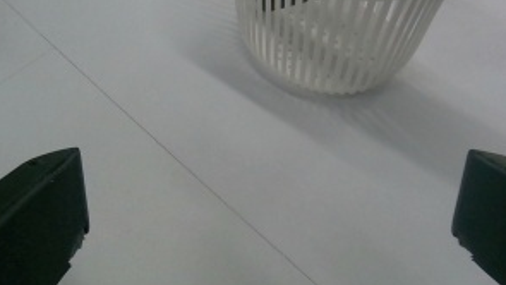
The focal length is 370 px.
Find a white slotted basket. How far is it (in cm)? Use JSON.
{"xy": [335, 42], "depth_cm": 20.5}
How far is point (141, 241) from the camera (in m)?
0.209
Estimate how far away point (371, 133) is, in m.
0.233
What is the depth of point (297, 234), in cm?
20.4
